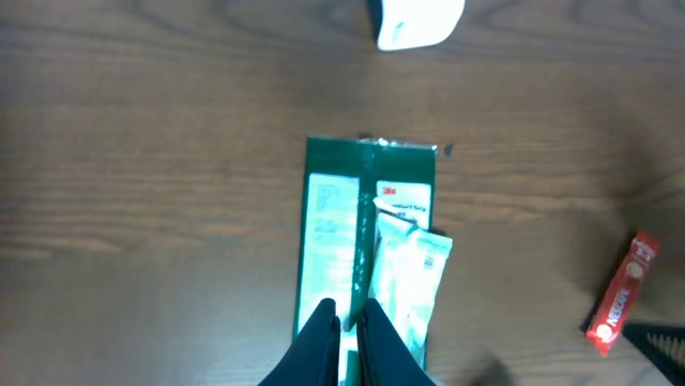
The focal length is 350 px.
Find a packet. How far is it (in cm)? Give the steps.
Location: (619, 298)
Opposite edges: (609, 287), (635, 299)
Size in the image = √((635 - 609)² + (299 - 287)²) = 29 px
Actual size ≈ 3.1 cm
Depth = focal length × actual size / size in the image = 350 × 3.1 / 29 = 37.4 cm
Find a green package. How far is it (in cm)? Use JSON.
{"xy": [360, 171], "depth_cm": 36.3}
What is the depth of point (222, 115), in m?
0.36
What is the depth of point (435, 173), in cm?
38.1
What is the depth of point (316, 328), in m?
0.07
